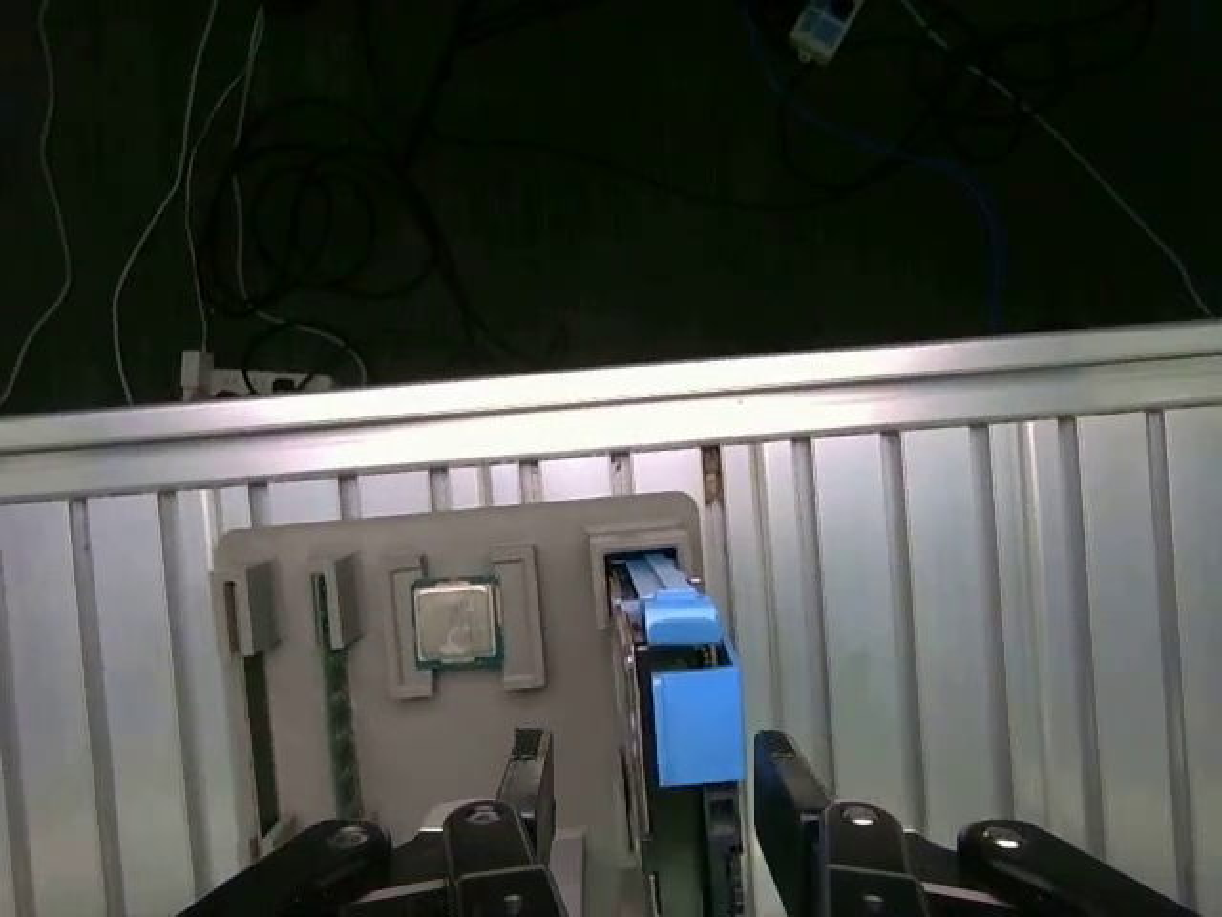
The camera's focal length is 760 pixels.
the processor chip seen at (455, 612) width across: 35 mm
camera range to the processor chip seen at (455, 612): 309 mm
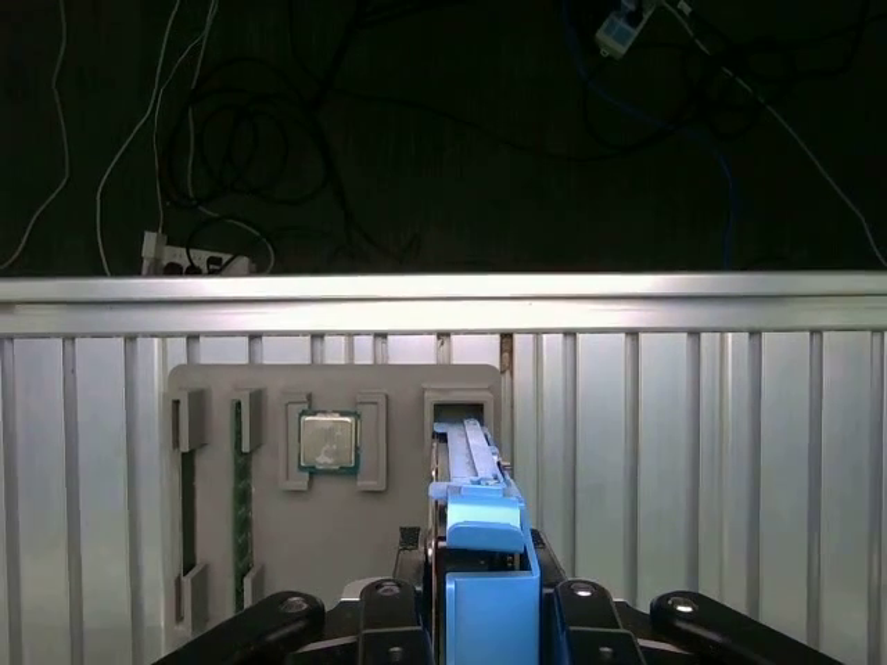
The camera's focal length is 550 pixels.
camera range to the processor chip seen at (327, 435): 328 mm
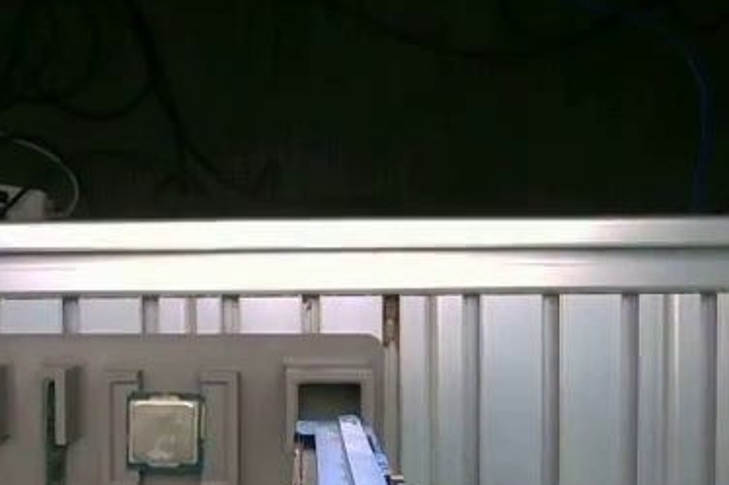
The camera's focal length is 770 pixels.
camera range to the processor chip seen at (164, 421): 363 mm
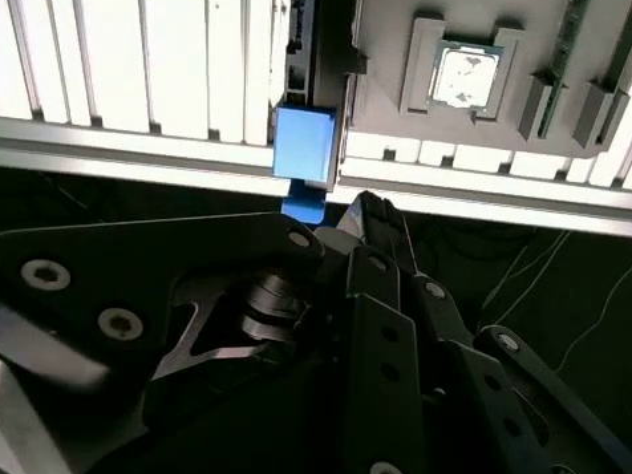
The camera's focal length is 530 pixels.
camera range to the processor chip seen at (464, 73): 305 mm
